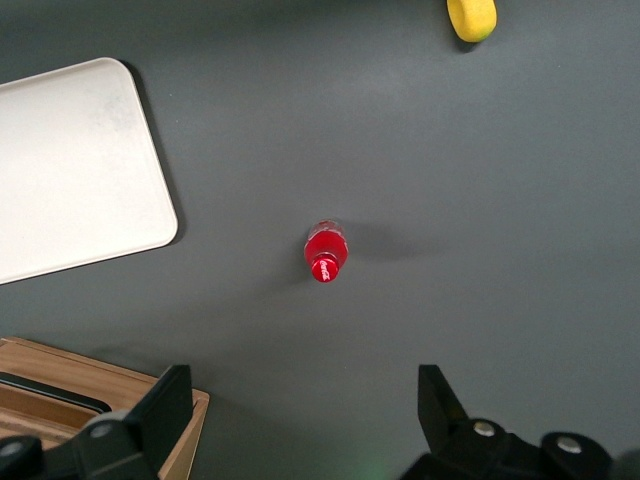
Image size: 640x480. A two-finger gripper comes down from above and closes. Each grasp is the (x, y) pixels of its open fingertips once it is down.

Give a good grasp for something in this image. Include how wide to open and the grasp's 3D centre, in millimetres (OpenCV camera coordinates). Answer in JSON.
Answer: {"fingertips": [[307, 239], [353, 272]], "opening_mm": 63, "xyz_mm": [7, 17, 425]}

